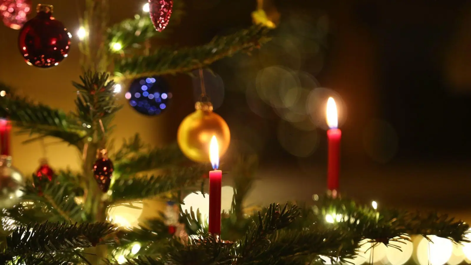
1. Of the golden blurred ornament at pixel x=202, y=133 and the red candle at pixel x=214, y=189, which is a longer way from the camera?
the golden blurred ornament
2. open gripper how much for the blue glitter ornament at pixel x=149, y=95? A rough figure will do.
roughly 6 cm
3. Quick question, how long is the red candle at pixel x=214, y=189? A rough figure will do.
Approximately 9 cm.
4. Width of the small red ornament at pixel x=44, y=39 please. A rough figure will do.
Close to 6 cm.
